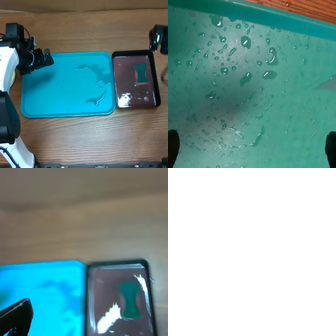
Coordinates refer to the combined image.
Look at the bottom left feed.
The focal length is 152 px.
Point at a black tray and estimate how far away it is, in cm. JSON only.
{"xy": [95, 298], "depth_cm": 45.2}
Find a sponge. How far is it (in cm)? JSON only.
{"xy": [129, 295], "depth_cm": 43.8}
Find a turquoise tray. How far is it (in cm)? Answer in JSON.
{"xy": [26, 290], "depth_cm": 51.0}
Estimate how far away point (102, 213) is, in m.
0.569
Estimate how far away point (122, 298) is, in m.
0.438
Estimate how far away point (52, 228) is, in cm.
59.1
